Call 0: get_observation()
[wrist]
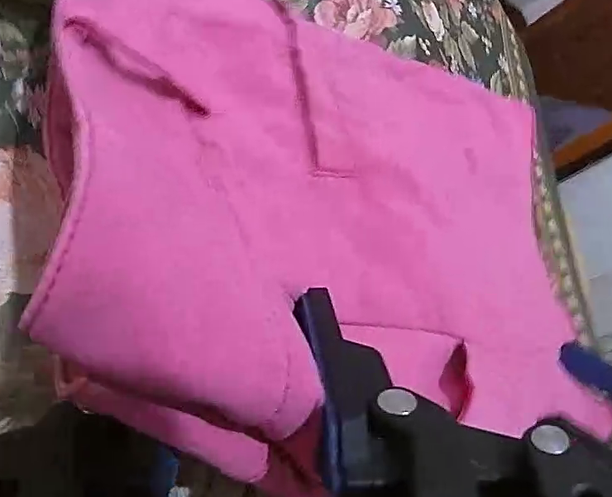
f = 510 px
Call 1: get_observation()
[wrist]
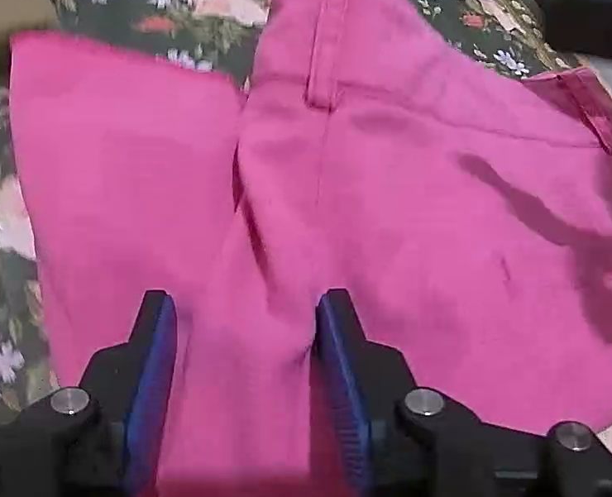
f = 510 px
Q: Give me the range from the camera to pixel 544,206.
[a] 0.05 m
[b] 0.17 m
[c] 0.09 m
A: b
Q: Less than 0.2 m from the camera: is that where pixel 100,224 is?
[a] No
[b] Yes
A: b
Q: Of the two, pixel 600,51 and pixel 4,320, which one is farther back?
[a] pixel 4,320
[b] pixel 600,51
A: a
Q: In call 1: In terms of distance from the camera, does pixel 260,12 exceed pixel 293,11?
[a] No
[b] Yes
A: b
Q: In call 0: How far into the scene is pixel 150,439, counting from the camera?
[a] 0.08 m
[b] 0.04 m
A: a
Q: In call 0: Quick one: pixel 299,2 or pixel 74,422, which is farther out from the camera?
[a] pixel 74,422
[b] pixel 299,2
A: b
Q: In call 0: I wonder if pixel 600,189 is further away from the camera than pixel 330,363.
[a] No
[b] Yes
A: b
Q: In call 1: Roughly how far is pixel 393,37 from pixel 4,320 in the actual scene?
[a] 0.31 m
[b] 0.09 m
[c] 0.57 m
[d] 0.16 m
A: d
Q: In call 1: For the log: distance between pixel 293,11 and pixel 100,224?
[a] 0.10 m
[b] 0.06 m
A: a
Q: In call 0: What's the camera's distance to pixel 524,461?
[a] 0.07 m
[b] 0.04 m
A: a
